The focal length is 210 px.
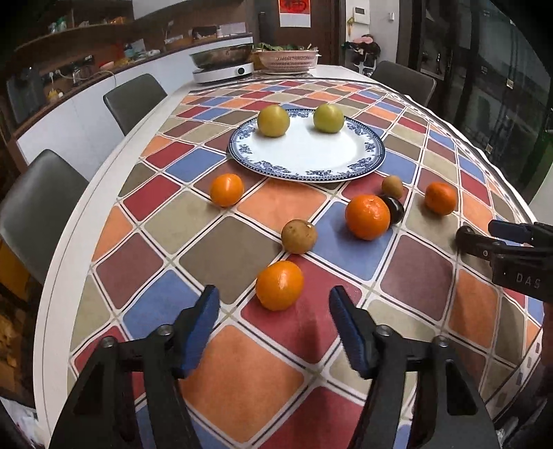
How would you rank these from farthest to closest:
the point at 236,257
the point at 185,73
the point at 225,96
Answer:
the point at 185,73
the point at 225,96
the point at 236,257

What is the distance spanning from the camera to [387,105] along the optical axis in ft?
1.401

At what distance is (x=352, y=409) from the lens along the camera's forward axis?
0.097 metres

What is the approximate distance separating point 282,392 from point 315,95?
571mm

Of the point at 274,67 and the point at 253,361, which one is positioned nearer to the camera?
the point at 253,361

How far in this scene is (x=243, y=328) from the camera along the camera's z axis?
0.453 feet

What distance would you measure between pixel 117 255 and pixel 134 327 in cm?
8.8

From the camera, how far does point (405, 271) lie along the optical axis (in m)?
0.155

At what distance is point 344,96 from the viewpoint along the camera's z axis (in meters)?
0.446

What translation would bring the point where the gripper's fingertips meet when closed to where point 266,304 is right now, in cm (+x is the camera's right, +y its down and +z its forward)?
(-0.5, 1.0, 0.2)

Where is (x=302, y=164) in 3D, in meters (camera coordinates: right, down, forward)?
(0.034, -0.083, 0.241)

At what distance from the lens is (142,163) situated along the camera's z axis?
11.42 inches

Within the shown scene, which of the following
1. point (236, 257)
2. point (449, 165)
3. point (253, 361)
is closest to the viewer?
point (253, 361)

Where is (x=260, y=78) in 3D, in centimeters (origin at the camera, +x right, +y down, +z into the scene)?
(-4.9, -57.4, 62.5)

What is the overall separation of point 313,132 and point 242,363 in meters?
0.314

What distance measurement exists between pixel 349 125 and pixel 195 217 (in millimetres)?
278

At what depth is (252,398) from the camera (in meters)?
0.107

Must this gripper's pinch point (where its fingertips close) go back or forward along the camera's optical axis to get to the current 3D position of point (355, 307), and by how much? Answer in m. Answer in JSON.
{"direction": "back", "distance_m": 0.039}

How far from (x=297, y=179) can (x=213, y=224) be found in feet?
0.311

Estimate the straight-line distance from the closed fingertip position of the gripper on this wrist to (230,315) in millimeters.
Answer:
42

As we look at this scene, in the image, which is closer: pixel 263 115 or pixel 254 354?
pixel 254 354

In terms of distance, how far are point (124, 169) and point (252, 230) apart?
0.283 m

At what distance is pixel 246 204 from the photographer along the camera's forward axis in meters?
0.211

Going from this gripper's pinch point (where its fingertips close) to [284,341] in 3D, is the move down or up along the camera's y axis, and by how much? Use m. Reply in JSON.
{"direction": "down", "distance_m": 0.037}

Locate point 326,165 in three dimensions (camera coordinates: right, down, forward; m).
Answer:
(0.063, -0.083, 0.240)

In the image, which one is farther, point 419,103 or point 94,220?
point 419,103

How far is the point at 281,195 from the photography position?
8.55 inches
